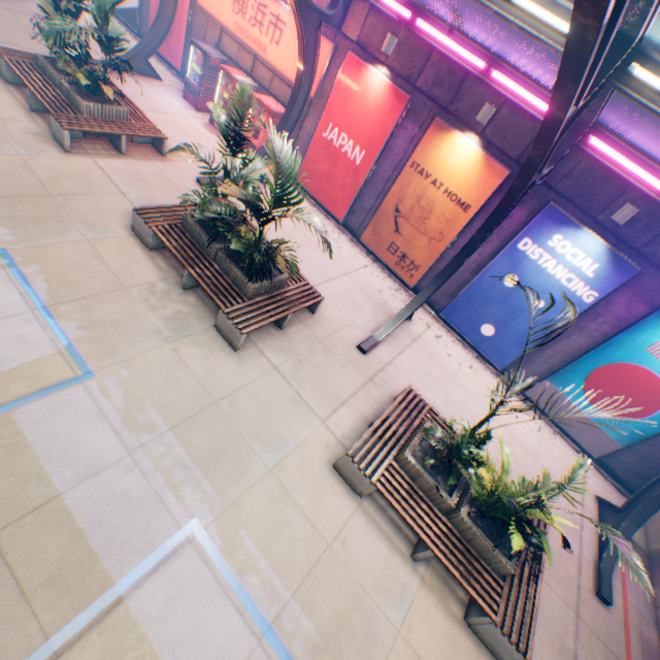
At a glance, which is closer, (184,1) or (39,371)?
(39,371)

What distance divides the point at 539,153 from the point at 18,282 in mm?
9193

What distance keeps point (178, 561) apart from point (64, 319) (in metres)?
4.31

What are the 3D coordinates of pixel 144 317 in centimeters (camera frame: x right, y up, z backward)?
(-357, 25, -636)

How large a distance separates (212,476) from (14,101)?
1114 centimetres

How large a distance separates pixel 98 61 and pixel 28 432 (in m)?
14.3

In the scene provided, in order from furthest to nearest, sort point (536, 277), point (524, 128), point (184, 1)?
point (184, 1) > point (536, 277) > point (524, 128)

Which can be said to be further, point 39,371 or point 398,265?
point 398,265

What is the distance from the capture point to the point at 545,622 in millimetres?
6051

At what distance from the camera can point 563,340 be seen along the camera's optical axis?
938 centimetres

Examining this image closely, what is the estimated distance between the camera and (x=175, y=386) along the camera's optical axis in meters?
5.76

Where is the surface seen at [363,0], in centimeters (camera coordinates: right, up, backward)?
(96, 944, -945)

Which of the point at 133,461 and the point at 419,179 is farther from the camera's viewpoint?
the point at 419,179

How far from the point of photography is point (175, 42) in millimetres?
14117

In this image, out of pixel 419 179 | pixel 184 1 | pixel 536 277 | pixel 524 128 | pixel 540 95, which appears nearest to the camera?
pixel 540 95

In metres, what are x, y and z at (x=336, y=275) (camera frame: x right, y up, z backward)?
(0.21, 1.70, -10.34)

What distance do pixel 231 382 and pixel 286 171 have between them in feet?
13.1

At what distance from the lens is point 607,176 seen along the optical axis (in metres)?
7.69

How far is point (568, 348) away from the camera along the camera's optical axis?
9367 mm

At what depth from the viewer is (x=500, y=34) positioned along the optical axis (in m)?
8.00

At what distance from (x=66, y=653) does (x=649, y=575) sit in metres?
11.8

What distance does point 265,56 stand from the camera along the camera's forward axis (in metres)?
11.6

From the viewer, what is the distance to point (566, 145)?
7125 mm
